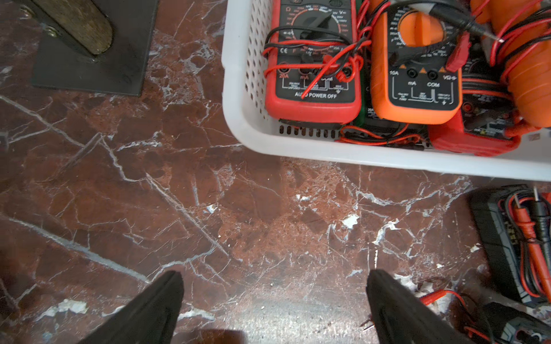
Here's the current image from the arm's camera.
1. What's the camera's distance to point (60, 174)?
about 237mm
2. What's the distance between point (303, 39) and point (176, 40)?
about 192mm
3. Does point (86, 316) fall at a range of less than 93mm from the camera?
nope
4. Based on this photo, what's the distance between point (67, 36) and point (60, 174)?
about 151mm
